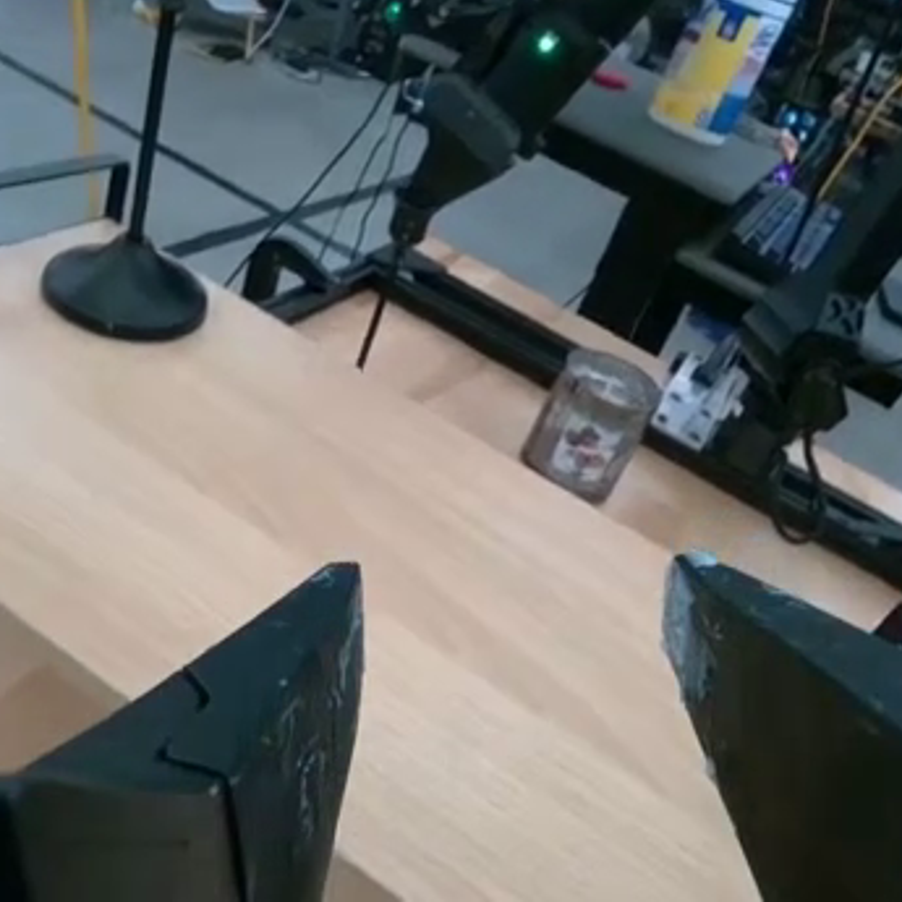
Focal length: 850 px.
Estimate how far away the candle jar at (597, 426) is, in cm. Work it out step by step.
Real size ≈ 7.1 cm
Endpoints: (546, 401), (637, 446)
Size in pixels = √((637 - 546)² + (446 - 401)²) = 102 px
Depth = focal length · real size / size in pixels = 850 · 7.1 / 102 = 59.2 cm
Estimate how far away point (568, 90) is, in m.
0.475
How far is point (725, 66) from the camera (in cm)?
102.5
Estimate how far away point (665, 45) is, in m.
1.057
